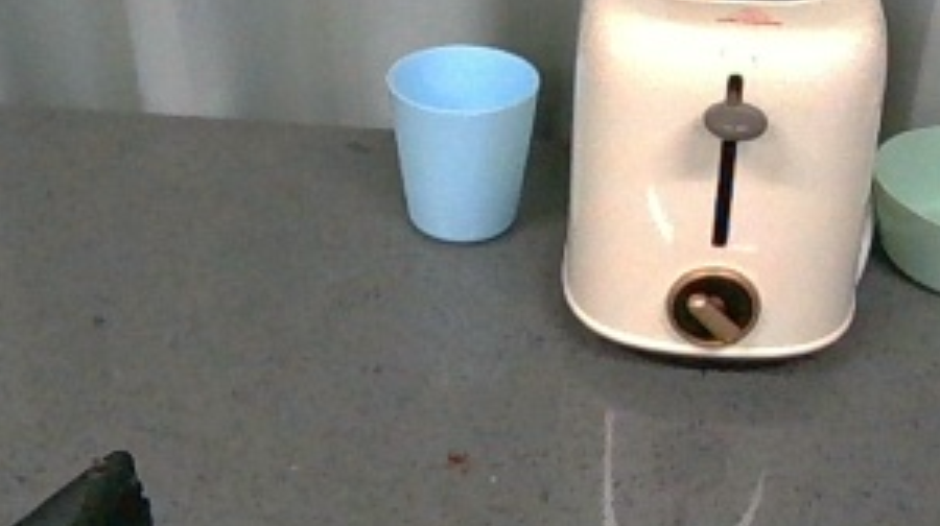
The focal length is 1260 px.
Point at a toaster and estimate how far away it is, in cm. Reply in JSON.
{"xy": [725, 117], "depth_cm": 47.8}
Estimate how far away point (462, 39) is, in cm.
73.7
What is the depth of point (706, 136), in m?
0.502
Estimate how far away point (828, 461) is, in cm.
52.5
